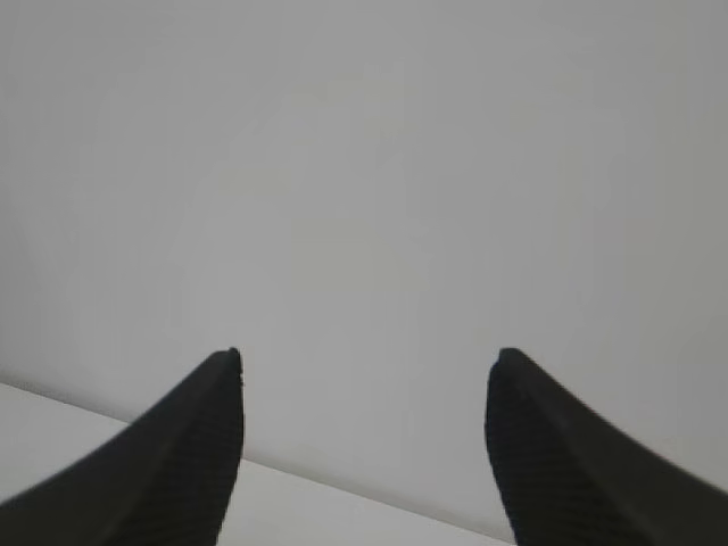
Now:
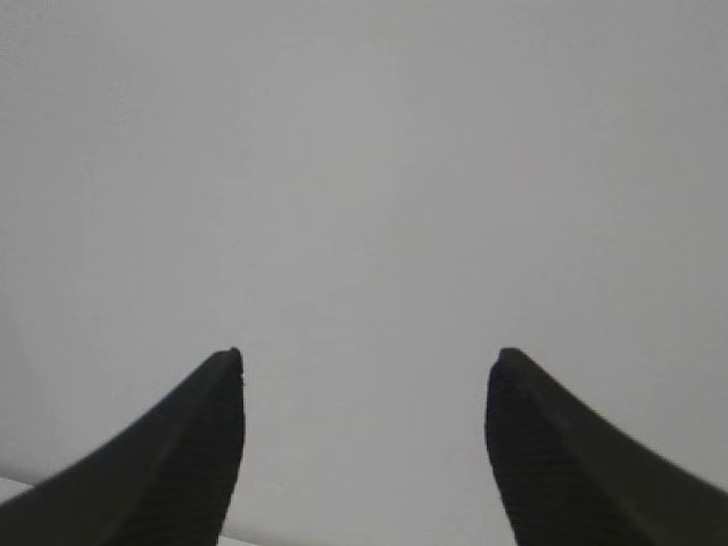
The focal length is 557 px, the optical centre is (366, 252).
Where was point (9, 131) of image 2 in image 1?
[22, 26]
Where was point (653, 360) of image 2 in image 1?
[681, 298]
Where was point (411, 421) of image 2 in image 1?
[422, 349]
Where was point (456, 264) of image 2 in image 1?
[482, 189]
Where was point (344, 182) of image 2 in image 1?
[369, 95]
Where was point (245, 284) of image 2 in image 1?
[260, 201]
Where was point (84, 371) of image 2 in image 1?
[95, 282]
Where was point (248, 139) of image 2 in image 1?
[271, 43]
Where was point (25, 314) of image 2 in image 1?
[36, 221]
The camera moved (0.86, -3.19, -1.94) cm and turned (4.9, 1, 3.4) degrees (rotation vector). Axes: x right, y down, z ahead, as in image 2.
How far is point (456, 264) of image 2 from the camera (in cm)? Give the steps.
Same point in image 1: (482, 189)
Lens distortion: small
With the camera's turn undone = (482, 189) rotated by (-4.9, -1, -3.4) degrees = (469, 231)
Parallax in y = 231 - 264 = -33 px
Pixels from centre = 231 - 252 = -21 px
Depth = (focal length * move down - pixels from centre * move ahead) / parallax = (557 * (-3.19) - (-21) * (-1.94)) / (-33) = (-1776.83 - 40.74) / (-33) = -1817.57 / (-33) = 55.1 cm
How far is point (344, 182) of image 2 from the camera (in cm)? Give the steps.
Same point in image 1: (369, 95)
Lens distortion: small
With the camera's turn undone = (369, 95) rotated by (-4.9, -1, -3.4) degrees = (352, 146)
Parallax in y = 146 - 182 = -36 px
Pixels from centre = 146 - 252 = -106 px
Depth = (focal length * move down - pixels from centre * move ahead) / parallax = (557 * (-3.19) - (-106) * (-1.94)) / (-36) = (-1776.83 - 205.64) / (-36) = -1982.47 / (-36) = 55.1 cm
